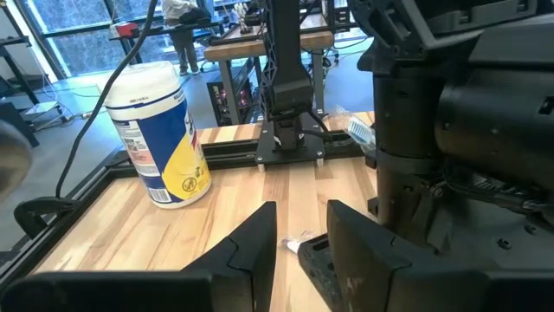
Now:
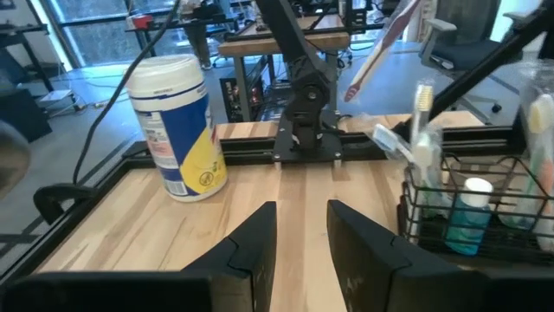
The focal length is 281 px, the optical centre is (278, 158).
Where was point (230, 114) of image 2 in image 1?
[219, 118]
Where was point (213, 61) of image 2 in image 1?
[200, 66]
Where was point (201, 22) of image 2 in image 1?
[186, 27]
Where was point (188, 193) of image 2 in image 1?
[172, 200]
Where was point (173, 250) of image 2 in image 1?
[157, 258]
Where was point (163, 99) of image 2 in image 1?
[139, 107]
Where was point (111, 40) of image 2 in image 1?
[96, 49]
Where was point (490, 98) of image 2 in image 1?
hidden
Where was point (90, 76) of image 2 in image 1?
[76, 87]
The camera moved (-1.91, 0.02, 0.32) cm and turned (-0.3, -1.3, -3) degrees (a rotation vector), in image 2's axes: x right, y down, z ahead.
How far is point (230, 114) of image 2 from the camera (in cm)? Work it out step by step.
Same point in image 1: (219, 118)
Lens distortion: small
Corrected for the turn = (219, 118) rotated by (0.3, 1.3, 3) degrees = (228, 114)
Shift in x = 228 - 230 = -2 px, too small to triangulate
Depth by eye ≈ 248.9 cm
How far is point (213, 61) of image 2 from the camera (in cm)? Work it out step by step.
Same point in image 1: (200, 66)
Lens distortion: small
Corrected for the turn = (200, 66) rotated by (0.3, 1.3, 3) degrees = (212, 61)
Shift in x = 212 - 213 = -1 px, too small to triangulate
Depth by eye ≈ 415.3 cm
